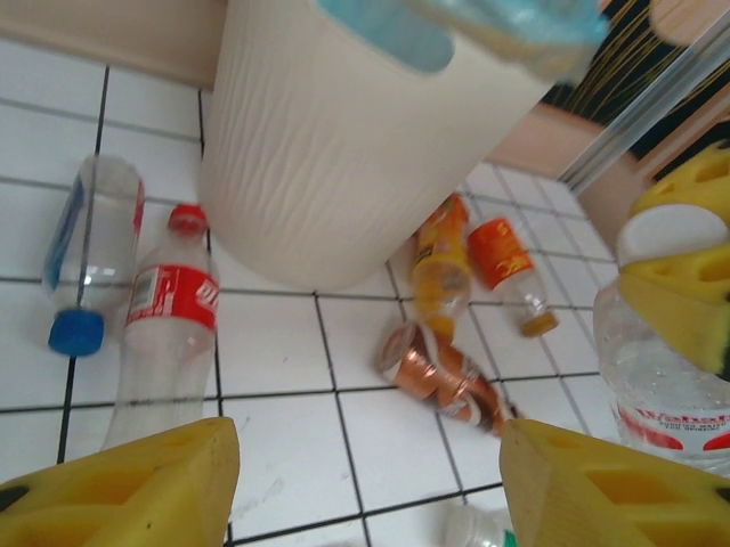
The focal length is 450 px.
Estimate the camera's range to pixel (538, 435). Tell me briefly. Estimated at 80 mm.
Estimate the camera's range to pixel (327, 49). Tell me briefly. Estimated at 260 mm.
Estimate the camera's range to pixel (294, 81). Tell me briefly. Estimated at 284 mm.
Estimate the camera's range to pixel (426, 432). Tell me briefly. Estimated at 410 mm.
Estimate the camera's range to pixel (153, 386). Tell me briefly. Estimated at 291 mm.
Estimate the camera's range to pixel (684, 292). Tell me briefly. Estimated at 131 mm.
